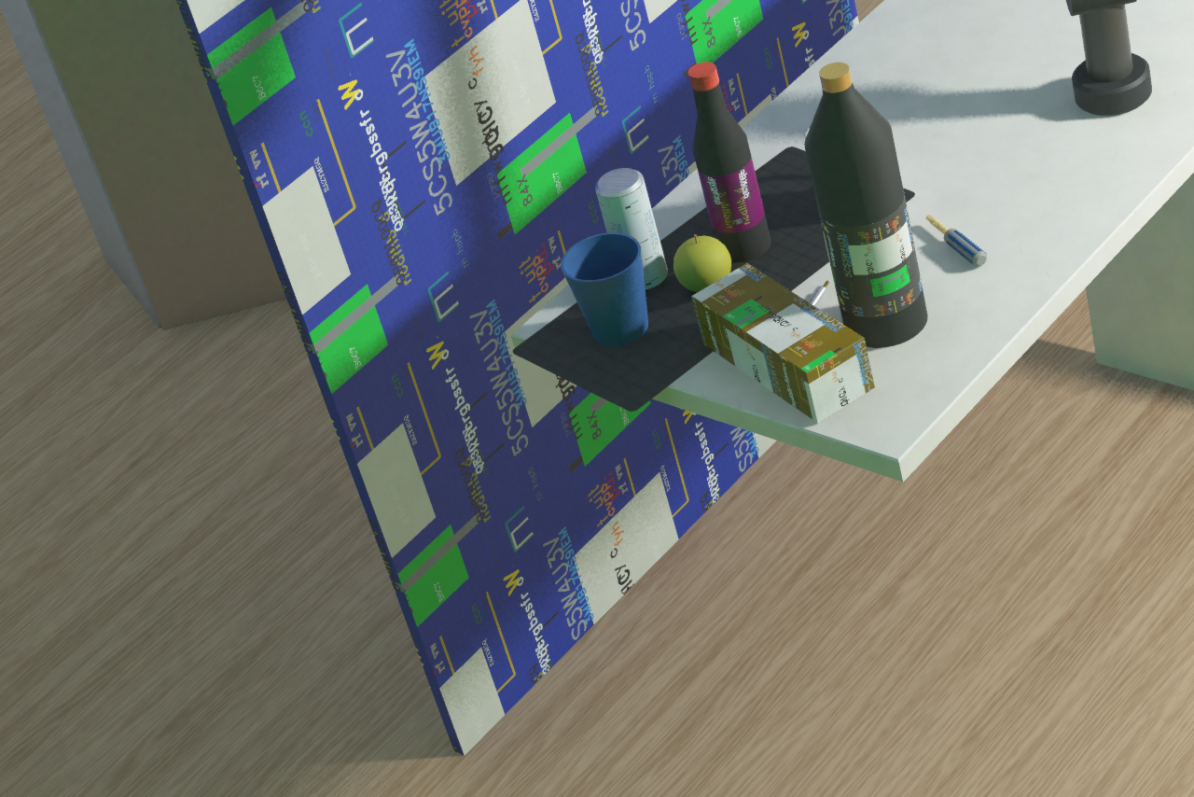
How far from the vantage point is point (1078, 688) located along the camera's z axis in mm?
3523

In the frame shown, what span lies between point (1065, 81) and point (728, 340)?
23.03 inches

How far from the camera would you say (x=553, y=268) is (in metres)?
3.567

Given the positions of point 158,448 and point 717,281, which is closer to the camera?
point 717,281

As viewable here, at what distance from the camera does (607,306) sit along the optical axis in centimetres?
287.9

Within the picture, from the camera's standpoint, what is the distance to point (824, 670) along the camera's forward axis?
365.6 cm

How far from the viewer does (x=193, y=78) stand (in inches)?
172.89

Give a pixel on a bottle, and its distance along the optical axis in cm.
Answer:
(864, 215), 271.3 cm

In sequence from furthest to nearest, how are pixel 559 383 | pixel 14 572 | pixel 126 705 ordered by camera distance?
pixel 14 572, pixel 126 705, pixel 559 383

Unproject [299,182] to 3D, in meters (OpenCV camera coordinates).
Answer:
(-0.346, -0.252, 3.178)

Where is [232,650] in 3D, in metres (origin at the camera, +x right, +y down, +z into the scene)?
(-0.530, 0.367, 3.969)

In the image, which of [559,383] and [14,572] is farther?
[14,572]

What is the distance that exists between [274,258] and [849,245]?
779mm

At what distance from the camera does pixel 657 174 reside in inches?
144.93

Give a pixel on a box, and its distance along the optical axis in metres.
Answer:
(784, 342), 2.748 metres

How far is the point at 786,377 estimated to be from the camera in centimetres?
274.7

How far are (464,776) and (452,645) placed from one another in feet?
0.611

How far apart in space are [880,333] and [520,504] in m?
0.948

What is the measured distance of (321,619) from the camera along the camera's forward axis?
13.054 feet
